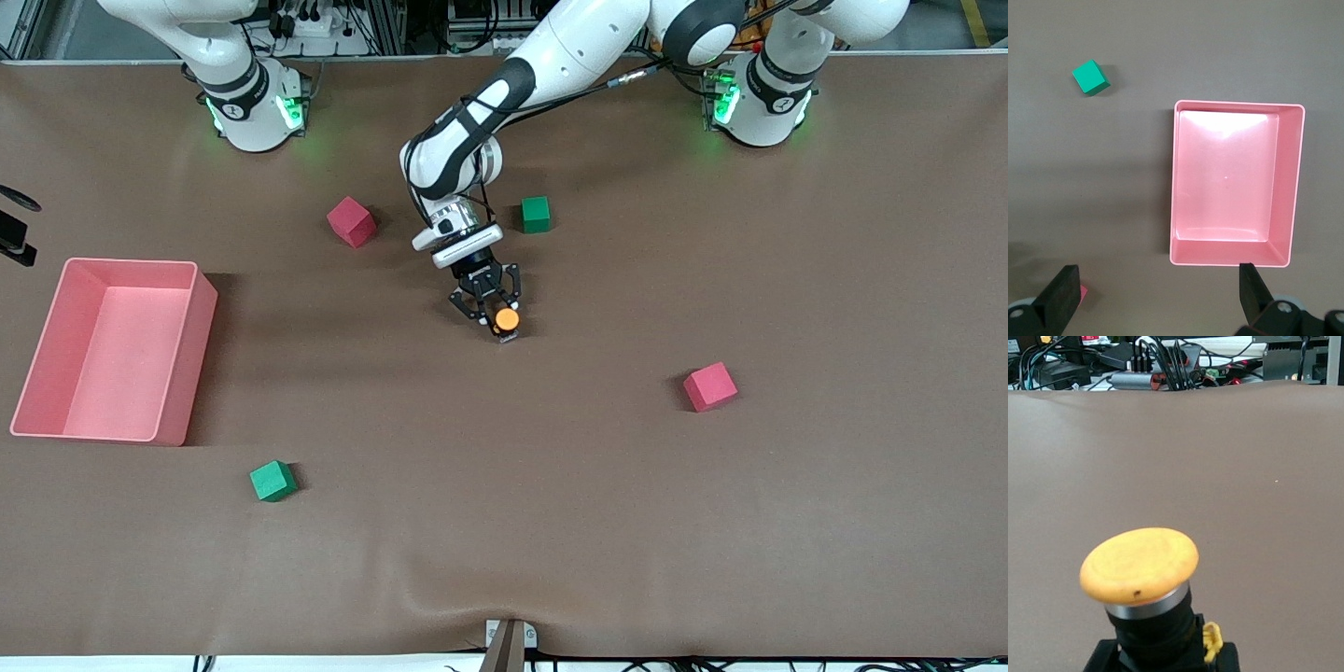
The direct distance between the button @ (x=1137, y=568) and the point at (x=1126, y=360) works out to 90.8 centimetres.
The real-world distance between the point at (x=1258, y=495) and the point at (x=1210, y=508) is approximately 4.3 centimetres.
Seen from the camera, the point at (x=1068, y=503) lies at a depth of 36.2 centimetres.
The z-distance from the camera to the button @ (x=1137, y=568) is 12.4 centimetres.
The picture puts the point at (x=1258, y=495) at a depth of 33.1 centimetres.
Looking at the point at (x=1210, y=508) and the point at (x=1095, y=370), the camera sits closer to the point at (x=1210, y=508).
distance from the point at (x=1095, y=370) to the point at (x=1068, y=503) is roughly 71.2 centimetres
